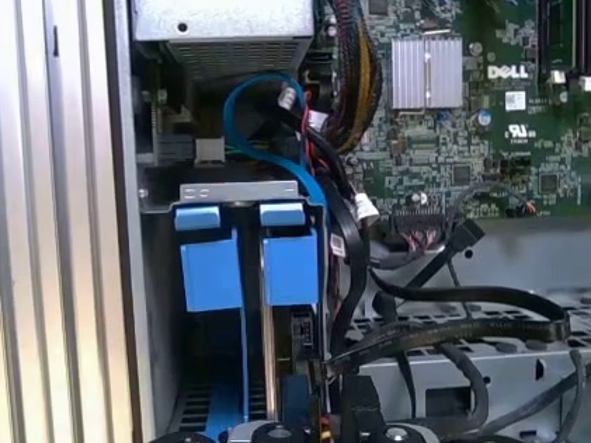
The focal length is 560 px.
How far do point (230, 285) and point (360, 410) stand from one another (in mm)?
86

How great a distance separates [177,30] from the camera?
0.19 metres

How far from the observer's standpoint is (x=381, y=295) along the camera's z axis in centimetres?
32.8

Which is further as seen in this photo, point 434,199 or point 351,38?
point 434,199

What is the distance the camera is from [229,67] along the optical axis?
0.24 meters

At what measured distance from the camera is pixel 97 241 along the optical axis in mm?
356

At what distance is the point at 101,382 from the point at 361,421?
280 millimetres

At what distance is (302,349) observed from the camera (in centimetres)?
22.0

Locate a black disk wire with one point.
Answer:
(466, 331)

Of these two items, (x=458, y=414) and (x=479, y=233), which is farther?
(x=479, y=233)

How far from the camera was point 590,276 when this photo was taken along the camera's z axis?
0.39 meters

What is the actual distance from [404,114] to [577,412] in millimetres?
189

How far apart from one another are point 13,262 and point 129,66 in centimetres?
22.0

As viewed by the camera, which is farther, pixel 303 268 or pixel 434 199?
pixel 434 199

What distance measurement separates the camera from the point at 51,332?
35.7 centimetres

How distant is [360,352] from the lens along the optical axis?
0.730 feet

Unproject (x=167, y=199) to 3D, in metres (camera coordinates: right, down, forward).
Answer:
(-0.054, -0.009, 0.234)

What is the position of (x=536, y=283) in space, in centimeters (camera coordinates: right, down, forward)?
(16.5, 4.3, 38.1)
